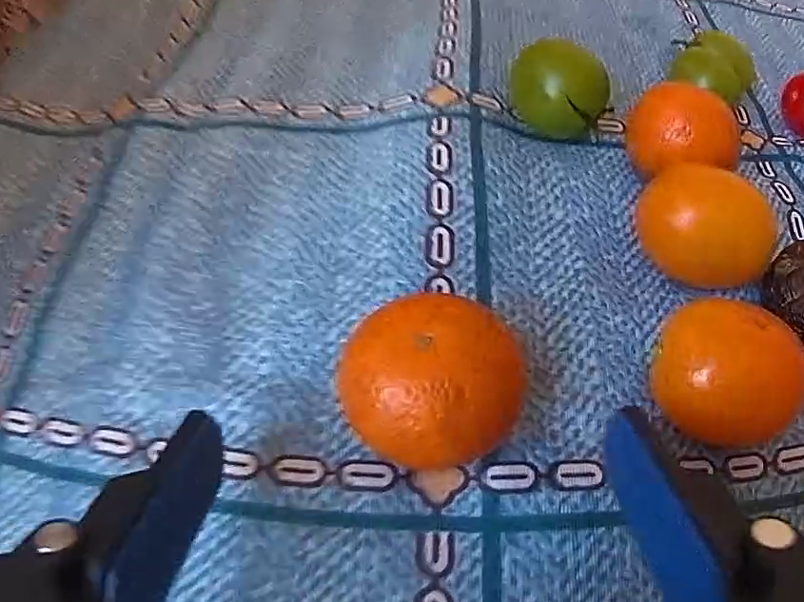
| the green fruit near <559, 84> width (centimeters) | 3.4 |
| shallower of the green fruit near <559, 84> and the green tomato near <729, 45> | green fruit |
